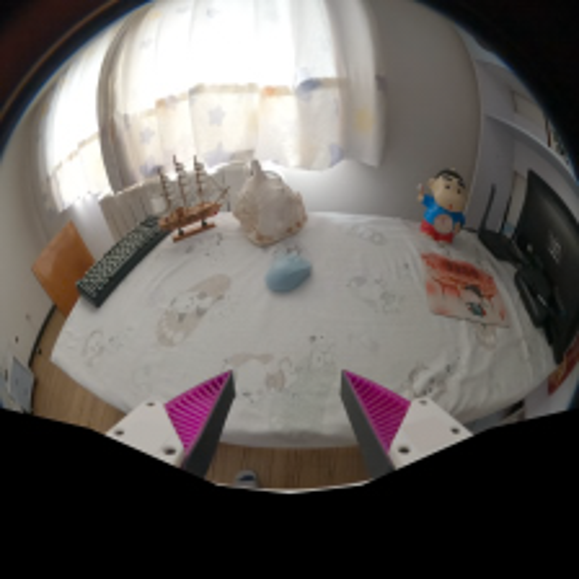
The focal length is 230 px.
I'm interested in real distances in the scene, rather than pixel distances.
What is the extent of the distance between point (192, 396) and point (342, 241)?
50.8 cm

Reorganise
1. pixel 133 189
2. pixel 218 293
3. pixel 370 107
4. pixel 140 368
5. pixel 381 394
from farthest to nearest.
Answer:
pixel 133 189 → pixel 370 107 → pixel 218 293 → pixel 140 368 → pixel 381 394

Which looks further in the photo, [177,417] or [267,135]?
[267,135]

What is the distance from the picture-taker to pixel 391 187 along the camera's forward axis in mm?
764

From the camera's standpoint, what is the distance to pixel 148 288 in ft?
1.420

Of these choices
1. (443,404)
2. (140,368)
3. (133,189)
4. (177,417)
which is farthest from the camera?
(133,189)

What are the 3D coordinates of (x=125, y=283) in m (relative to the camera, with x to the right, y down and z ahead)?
(-0.400, -0.014, 0.442)

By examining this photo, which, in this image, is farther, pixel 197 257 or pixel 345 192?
pixel 345 192

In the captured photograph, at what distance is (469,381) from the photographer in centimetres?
27.0

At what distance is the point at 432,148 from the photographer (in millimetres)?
600

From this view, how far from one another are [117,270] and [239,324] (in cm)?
34.9

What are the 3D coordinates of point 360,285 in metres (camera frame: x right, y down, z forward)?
(0.142, -0.006, 0.439)

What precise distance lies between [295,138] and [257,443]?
0.780 metres

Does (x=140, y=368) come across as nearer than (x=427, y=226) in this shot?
Yes

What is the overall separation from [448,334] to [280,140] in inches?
28.19

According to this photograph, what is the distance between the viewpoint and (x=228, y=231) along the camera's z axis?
58.5cm

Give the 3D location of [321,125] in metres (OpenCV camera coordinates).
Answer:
(0.094, -0.480, 0.532)

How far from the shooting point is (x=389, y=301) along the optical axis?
1.340 feet

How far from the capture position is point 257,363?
12.81 inches

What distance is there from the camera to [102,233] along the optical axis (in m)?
1.062

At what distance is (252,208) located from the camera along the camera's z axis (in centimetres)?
51.0

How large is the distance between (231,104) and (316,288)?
27.84 inches

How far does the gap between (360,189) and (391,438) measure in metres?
0.886
